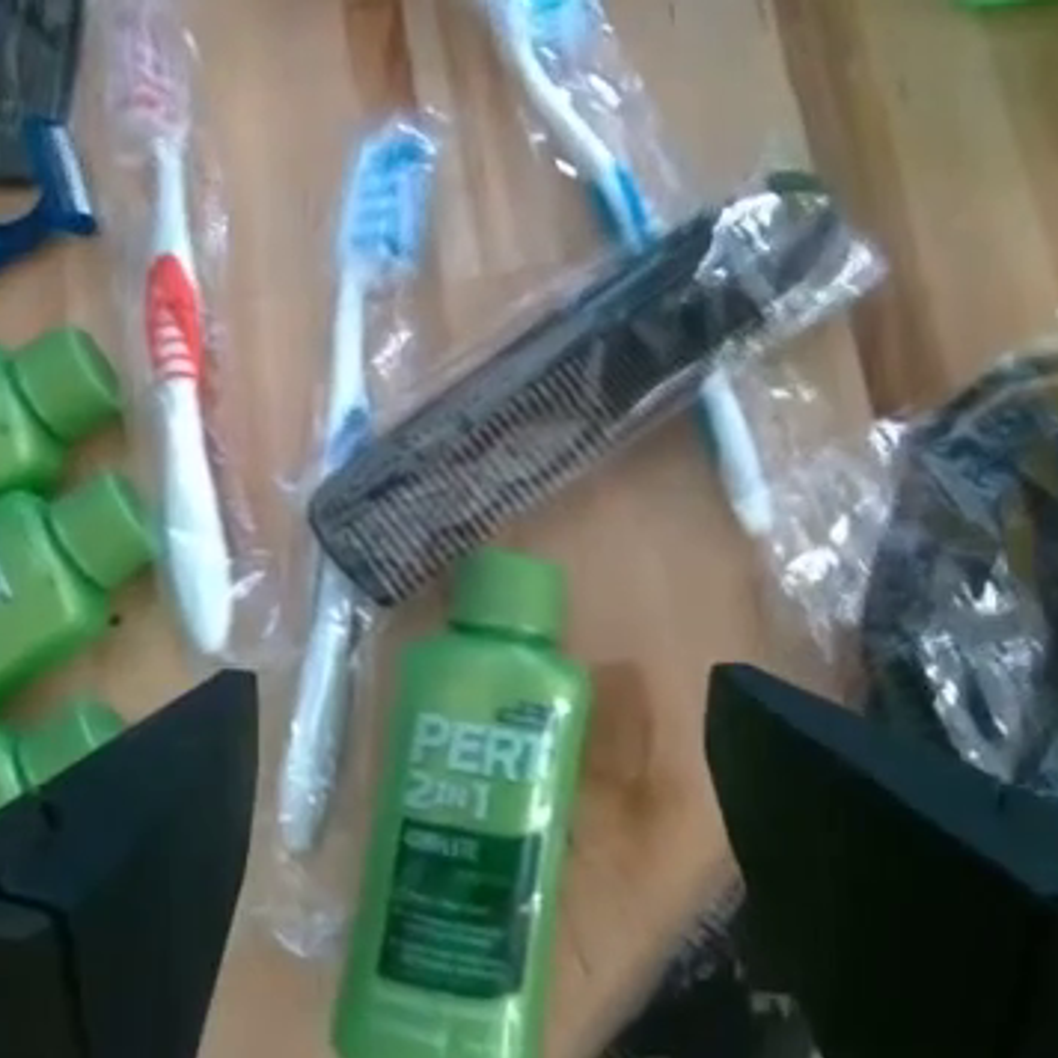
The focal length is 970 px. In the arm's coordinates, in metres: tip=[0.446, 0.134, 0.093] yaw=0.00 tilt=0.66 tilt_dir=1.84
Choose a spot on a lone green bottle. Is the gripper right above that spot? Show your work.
Lone green bottle: pixel (465, 789)
Going straight down, the gripper lands at: (544, 741)
Error right in the picture: about -0.014 m
Error up in the picture: about -0.009 m
Picture right, in the arm's axes = (cos(yaw), sin(yaw)) = (cos(0.00), sin(0.00)) = (1.000, 0.000)
Picture up, in the arm's axes = (-sin(yaw), cos(yaw)) = (0.000, 1.000)
Move = error right * picture right + error up * picture up = -0.014 * (1.000, 0.000) + (-0.009) * (0.000, 1.000) = (-0.014, -0.009) m
Target = tip + move = (0.446, 0.134) + (-0.014, -0.009) = (0.432, 0.125) m
Length of the move = sqrt((-0.014)^2 + (-0.009)^2) = 0.017 m
Lined up (within 0.02 m)? 0.017 < 0.02, so yes
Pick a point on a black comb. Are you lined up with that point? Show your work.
Black comb: pixel (598, 358)
Going straight down, the gripper lands at: (544, 741)
Error right in the picture: about 0.013 m
Error up in the picture: about 0.077 m
Picture right, in the arm's axes = (cos(yaw), sin(yaw)) = (cos(0.00), sin(0.00)) = (1.000, 0.000)
Picture up, in the arm's axes = (-sin(yaw), cos(yaw)) = (0.000, 1.000)
Move = error right * picture right + error up * picture up = 0.013 * (1.000, 0.000) + 0.077 * (0.000, 1.000) = (0.013, 0.077) m
Target = tip + move = (0.446, 0.134) + (0.013, 0.077) = (0.459, 0.211) m
Length of the move = sqrt(0.013^2 + 0.077^2) = 0.078 m
Lined up (within 0.02 m)? 0.078 >= 0.02, so no
